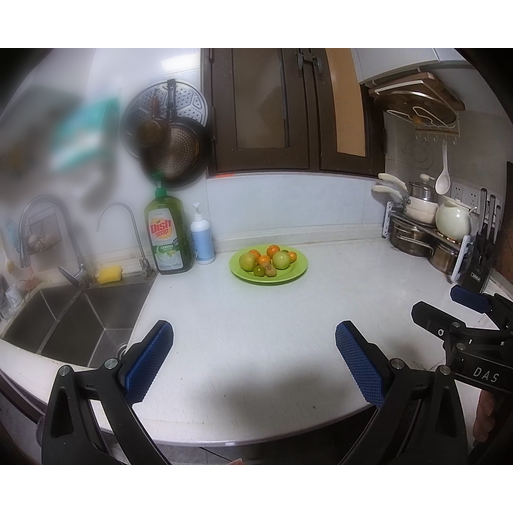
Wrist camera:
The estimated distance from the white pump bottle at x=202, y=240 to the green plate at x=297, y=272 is 0.281 m.
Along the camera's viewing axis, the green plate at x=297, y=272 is 0.499 m out.
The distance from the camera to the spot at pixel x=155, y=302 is 0.438 m.
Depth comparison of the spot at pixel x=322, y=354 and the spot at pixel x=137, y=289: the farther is the spot at pixel x=137, y=289.
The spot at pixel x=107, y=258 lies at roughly 0.607 m from the camera.
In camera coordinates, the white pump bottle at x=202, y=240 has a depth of 0.556 m.
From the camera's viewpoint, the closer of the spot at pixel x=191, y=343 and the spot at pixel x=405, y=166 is the spot at pixel x=191, y=343.
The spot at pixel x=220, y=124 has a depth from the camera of 0.537 m.
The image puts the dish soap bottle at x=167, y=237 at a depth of 0.498 m.
